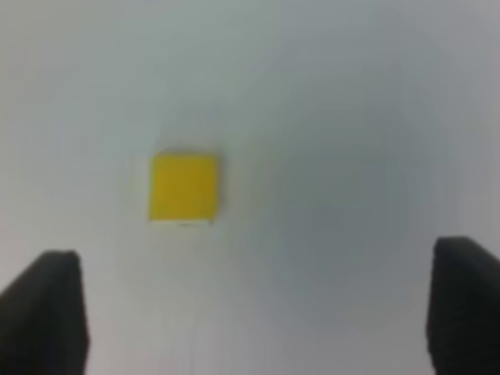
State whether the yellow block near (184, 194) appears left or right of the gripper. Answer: left
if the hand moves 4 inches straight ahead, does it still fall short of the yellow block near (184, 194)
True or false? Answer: true
